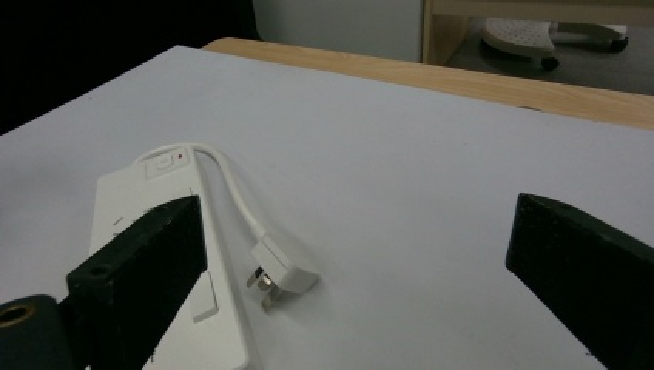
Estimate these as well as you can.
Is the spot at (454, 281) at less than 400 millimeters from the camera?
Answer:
yep
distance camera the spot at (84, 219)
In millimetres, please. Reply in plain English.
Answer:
289 millimeters or so.
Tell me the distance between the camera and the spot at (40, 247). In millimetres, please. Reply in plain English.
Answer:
Somewhere near 271 millimeters.
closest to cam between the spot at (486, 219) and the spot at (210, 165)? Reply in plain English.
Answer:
The spot at (486, 219), by the look of it.
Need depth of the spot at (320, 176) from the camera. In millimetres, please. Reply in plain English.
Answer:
Looks like 287 millimeters.
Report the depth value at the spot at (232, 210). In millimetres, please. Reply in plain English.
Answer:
272 millimeters.
